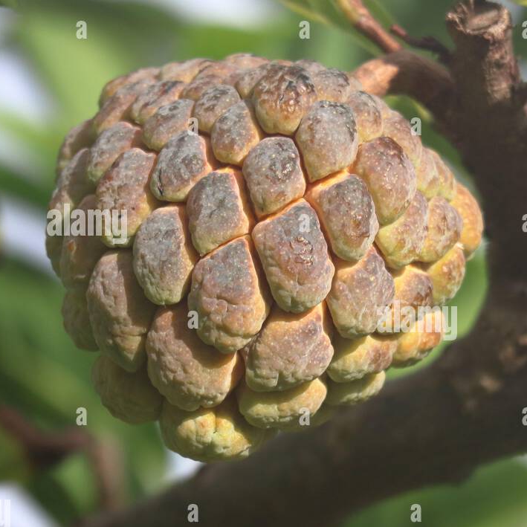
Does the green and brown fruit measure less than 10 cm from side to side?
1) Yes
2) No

1

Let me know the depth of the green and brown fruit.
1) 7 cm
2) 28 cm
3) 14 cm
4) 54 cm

2

